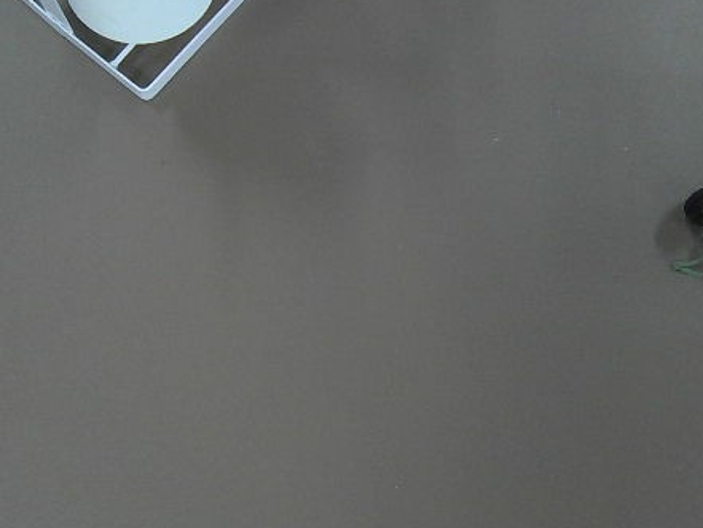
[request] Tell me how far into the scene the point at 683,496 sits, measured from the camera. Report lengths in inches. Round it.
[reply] 17 in
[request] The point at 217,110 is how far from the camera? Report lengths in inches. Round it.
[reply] 17 in
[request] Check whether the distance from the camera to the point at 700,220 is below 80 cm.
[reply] yes
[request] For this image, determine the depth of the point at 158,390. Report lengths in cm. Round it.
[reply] 41 cm
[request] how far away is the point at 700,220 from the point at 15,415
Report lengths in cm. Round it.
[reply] 41 cm
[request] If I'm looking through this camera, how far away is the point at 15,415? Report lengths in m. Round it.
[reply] 0.40 m
